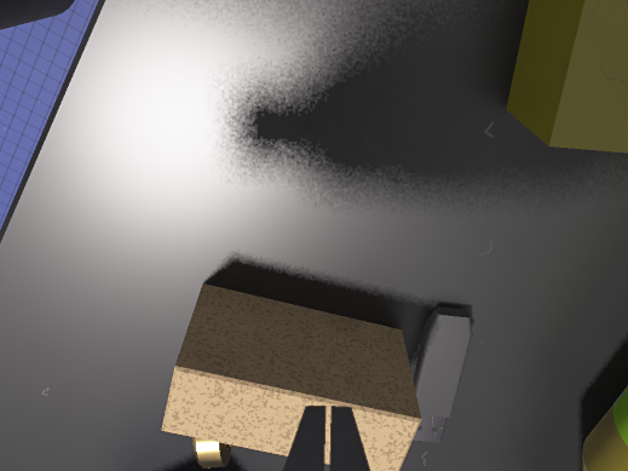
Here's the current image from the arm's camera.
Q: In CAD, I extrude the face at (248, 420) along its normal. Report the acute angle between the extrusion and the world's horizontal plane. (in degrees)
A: 90
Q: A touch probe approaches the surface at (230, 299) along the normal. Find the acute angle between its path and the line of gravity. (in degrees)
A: 90
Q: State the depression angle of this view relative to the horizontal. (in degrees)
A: 66
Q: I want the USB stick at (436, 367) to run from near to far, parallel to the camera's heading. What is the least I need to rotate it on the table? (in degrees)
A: 6
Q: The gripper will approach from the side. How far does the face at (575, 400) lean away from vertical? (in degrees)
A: 90
